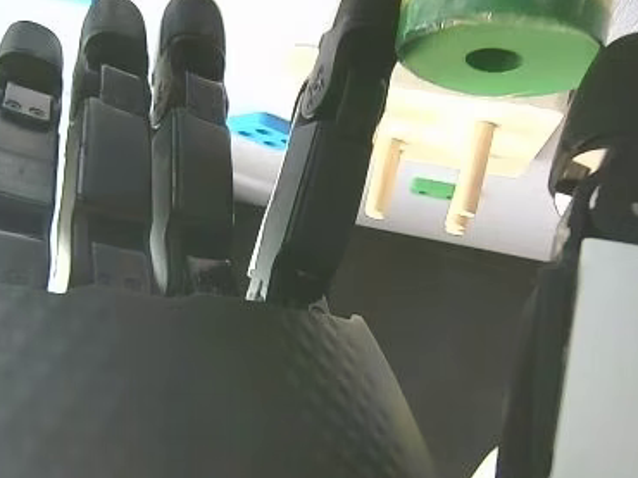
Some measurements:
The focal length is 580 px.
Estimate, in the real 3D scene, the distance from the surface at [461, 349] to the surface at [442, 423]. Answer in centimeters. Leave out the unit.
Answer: 11.7
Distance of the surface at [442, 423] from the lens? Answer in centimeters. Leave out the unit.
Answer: 86.0
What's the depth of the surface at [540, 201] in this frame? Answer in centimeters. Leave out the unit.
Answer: 41.8
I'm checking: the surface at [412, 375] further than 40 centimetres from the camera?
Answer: yep
